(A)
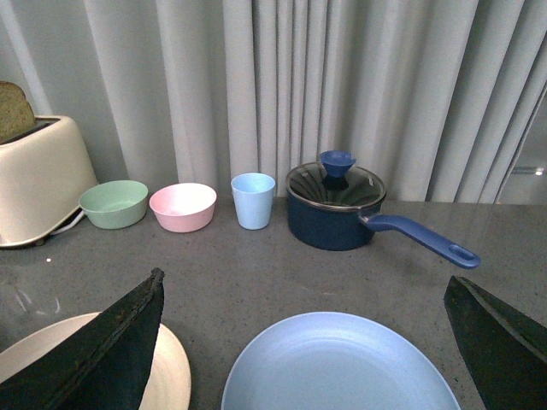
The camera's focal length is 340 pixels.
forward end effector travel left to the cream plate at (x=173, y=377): 13.1 cm
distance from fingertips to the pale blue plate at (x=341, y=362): 31.7 cm
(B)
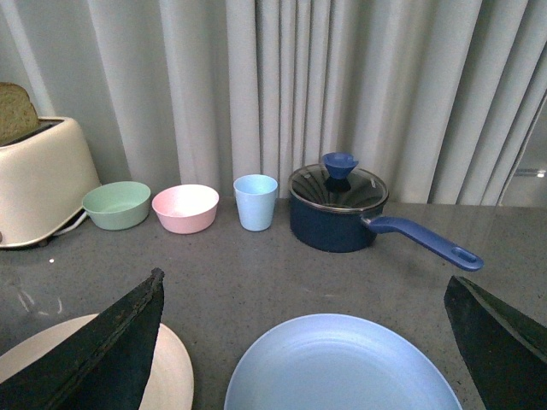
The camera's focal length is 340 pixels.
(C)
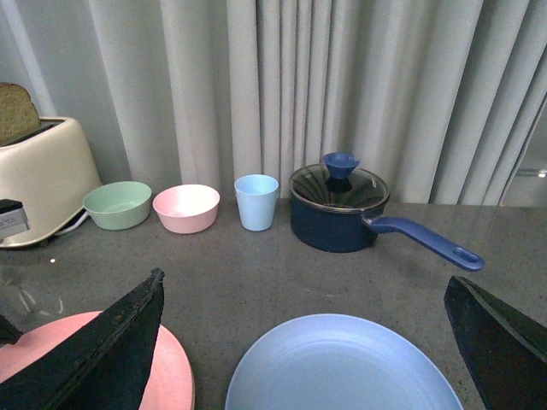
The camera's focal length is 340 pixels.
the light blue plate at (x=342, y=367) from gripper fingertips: 31.7 cm
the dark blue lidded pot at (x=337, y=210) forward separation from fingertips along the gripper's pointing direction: 36.0 cm
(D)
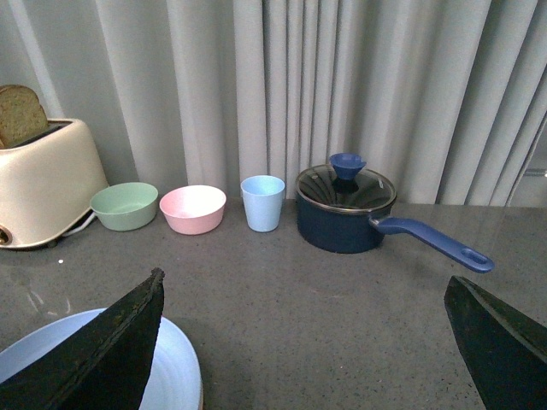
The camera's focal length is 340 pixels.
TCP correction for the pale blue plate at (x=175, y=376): Left 10.6 cm, then down 24.3 cm
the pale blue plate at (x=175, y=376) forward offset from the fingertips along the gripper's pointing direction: 13.2 cm
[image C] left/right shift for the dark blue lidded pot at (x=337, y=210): Right 8.5 cm
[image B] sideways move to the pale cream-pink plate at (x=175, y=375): Left 10.6 cm
